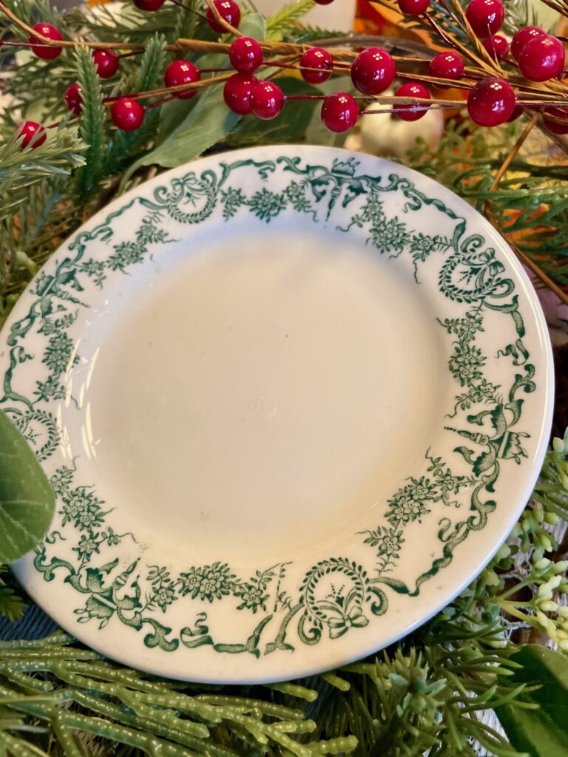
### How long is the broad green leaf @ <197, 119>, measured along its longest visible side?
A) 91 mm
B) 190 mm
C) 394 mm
A

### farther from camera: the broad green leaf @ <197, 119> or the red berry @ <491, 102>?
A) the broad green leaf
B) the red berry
A

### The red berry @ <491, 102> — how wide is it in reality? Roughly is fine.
17 mm

